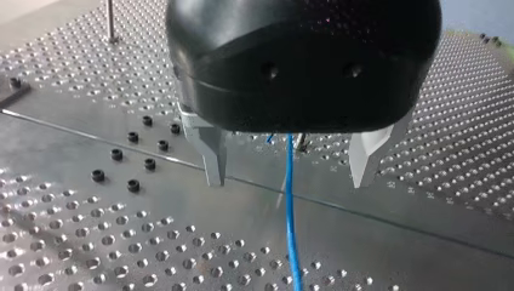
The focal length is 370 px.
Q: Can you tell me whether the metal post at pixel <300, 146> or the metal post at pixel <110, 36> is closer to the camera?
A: It looks like the metal post at pixel <300, 146> is nearer.
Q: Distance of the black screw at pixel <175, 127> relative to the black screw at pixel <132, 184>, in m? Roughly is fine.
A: I get 0.09 m.
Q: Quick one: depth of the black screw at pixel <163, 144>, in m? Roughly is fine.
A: I'd say 0.35 m.
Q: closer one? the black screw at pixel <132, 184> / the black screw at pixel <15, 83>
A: The closer one is the black screw at pixel <132, 184>.
